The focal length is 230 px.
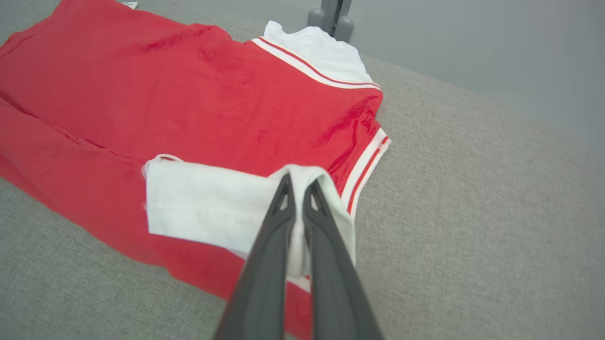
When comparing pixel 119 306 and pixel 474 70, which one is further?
pixel 474 70

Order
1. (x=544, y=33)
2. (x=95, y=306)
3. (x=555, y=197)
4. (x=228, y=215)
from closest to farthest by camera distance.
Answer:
1. (x=228, y=215)
2. (x=95, y=306)
3. (x=555, y=197)
4. (x=544, y=33)

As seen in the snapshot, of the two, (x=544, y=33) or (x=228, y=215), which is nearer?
(x=228, y=215)

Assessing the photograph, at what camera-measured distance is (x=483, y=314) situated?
0.173m

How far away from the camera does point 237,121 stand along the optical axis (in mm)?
218

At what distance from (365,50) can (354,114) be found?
407mm

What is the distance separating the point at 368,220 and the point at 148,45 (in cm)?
29.6

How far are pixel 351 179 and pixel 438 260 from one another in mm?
96

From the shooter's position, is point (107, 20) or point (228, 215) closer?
point (228, 215)

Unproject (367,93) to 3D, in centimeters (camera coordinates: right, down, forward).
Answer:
(7.0, -7.7, 24.1)

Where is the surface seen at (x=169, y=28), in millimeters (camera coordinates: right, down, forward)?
(-160, -169, 275)

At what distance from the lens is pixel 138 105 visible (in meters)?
0.216

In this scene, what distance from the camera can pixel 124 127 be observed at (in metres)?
0.204

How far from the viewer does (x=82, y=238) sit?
167mm

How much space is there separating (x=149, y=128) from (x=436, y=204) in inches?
10.51

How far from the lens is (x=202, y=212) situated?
12.2cm

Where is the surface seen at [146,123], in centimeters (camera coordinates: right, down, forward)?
(-14.1, -4.0, 20.8)

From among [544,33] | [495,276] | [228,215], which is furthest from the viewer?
[544,33]

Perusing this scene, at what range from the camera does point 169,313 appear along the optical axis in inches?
6.09

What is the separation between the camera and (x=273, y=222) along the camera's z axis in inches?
3.00

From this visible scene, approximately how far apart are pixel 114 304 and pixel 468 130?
1.173 feet

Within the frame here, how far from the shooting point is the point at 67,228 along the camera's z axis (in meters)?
0.169

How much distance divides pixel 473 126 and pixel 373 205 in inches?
6.56
